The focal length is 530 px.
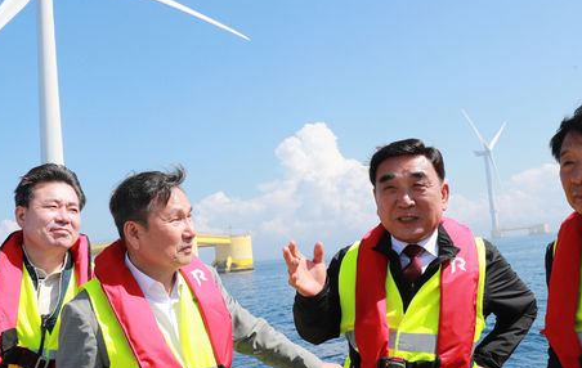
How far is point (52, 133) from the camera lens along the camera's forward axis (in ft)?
52.1

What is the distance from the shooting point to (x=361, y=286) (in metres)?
2.90

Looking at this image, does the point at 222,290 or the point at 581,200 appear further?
the point at 222,290

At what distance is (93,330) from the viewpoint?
8.39 feet

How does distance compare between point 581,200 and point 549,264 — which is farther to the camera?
point 549,264

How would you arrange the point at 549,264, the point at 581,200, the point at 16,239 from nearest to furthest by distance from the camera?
1. the point at 581,200
2. the point at 549,264
3. the point at 16,239

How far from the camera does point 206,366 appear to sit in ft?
9.08

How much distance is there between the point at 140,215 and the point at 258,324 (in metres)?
1.07

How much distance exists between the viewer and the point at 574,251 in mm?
2571

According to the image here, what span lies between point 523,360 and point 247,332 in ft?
52.8

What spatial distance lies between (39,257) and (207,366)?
1400mm

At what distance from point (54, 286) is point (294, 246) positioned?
5.49 feet

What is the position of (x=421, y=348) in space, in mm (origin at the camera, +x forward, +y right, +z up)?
(2689, 667, -837)

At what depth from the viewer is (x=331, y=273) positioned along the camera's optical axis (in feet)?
10.6

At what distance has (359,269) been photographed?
2.95 metres

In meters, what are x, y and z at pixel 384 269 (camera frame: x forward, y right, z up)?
(2.91, 0.52, -0.47)

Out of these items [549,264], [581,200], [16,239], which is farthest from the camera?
[16,239]

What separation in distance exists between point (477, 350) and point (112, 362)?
192 cm

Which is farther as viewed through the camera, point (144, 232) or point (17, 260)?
point (17, 260)

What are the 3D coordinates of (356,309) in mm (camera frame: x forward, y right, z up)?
(2899, 358, -689)

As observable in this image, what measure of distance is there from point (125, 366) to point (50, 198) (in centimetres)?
130

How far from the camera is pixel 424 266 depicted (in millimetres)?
2903

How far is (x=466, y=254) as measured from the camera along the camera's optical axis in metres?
2.87
